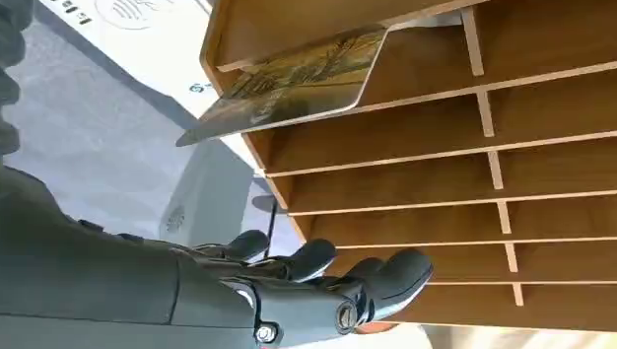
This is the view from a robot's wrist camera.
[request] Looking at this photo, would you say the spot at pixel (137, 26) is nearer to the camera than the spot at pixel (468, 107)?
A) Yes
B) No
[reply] B) No
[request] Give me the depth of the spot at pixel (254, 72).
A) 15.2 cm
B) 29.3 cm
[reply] A) 15.2 cm
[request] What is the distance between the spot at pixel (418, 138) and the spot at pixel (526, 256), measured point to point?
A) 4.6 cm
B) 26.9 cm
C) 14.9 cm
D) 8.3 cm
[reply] D) 8.3 cm
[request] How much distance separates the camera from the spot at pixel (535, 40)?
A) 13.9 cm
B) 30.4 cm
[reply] A) 13.9 cm
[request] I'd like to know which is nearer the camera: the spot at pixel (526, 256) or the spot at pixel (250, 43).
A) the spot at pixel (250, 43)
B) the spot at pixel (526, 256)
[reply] A) the spot at pixel (250, 43)
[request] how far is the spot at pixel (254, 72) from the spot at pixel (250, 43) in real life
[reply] 1.8 cm
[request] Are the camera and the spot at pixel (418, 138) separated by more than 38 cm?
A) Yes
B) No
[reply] B) No
